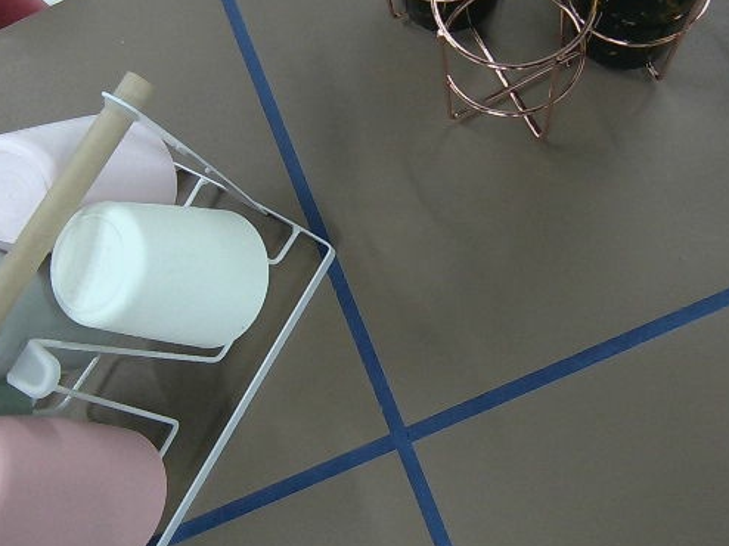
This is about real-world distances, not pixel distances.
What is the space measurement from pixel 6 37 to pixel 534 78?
1.324ft

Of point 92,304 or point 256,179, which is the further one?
point 256,179

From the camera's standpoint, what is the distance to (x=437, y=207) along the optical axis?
455 millimetres

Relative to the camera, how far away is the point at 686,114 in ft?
1.431

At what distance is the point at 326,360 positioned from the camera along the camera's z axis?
450 mm

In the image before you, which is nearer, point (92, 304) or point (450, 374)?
point (92, 304)

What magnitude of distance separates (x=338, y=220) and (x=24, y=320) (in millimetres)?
205

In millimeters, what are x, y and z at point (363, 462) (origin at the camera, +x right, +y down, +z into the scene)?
(0, 119, 434)

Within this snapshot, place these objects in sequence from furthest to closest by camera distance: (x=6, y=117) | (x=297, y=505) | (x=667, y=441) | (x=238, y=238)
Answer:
1. (x=6, y=117)
2. (x=297, y=505)
3. (x=667, y=441)
4. (x=238, y=238)

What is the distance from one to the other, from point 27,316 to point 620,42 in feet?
1.176

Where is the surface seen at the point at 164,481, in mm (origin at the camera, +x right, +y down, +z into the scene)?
(-110, 115, 390)

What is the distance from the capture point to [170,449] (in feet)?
1.504

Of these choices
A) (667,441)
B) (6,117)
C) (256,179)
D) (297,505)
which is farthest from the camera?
(6,117)

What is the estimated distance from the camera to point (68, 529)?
33.3 centimetres

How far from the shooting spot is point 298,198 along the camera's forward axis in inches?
18.66

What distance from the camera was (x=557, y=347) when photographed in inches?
16.73

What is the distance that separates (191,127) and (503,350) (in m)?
0.271

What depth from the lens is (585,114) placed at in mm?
448

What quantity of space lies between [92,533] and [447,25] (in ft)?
1.169

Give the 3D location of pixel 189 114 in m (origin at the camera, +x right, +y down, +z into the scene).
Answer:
(-0.126, -0.115, 0.500)

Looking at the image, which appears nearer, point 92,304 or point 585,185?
point 92,304

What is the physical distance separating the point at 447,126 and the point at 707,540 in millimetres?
302

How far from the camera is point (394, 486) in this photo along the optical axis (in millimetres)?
428
